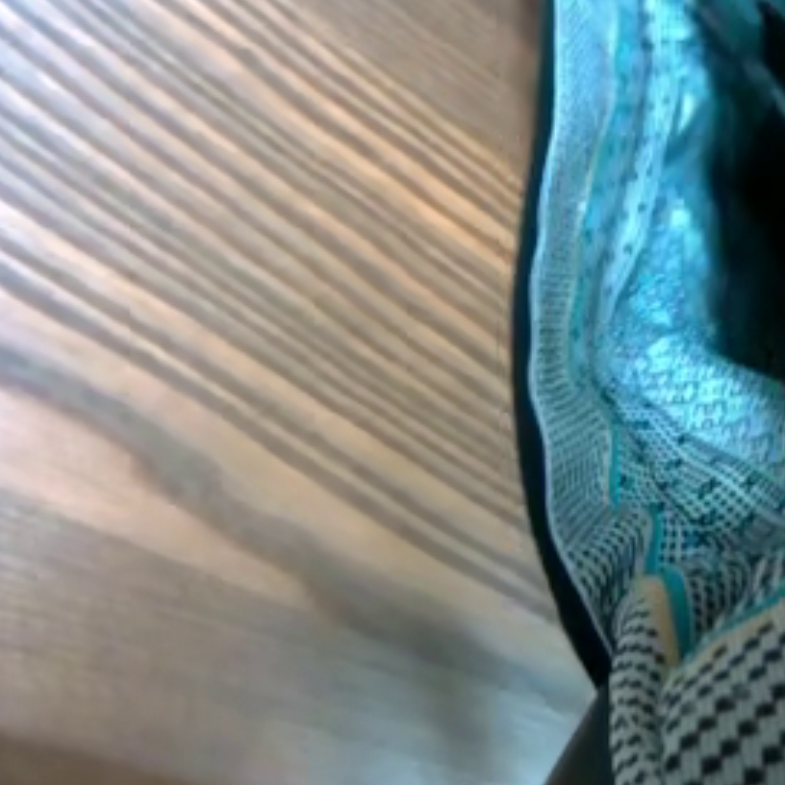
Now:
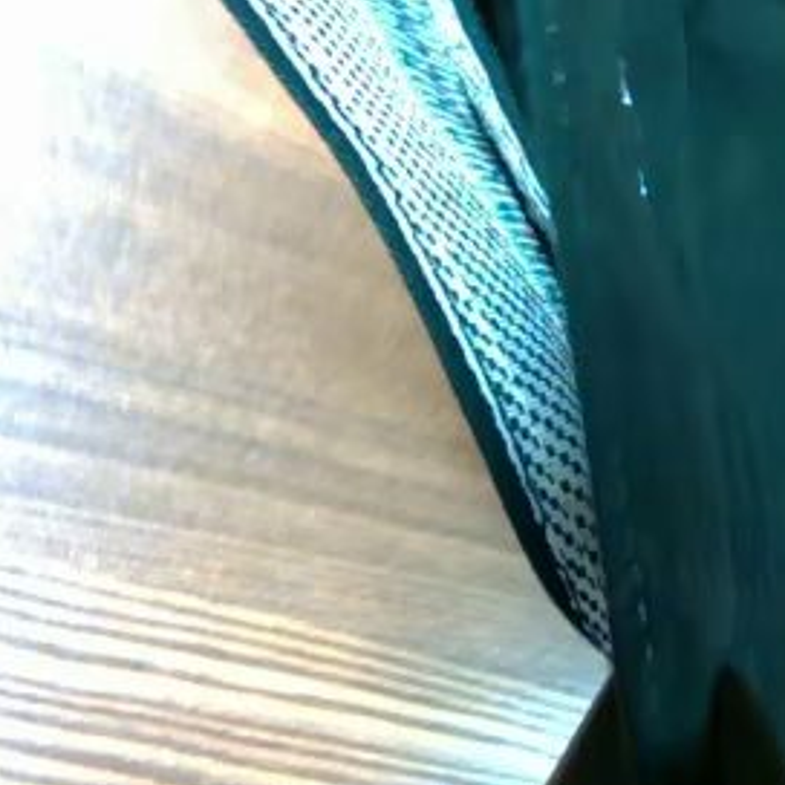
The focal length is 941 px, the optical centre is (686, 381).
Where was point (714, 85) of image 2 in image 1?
out of view
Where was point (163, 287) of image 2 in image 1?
out of view
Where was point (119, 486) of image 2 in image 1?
out of view
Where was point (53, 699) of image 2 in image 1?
[289, 156]
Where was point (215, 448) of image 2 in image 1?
out of view
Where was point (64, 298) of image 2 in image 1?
out of view
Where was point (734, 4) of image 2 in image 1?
out of view
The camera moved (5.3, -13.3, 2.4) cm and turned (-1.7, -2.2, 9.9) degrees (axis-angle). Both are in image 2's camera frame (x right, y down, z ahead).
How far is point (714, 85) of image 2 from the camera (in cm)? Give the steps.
Match in image 1: out of view, so can't triangulate
Depth by eye ≈ 29.3 cm
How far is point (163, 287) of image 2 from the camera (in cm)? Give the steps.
Match in image 1: out of view, so can't triangulate
Depth by eye ≈ 23.3 cm
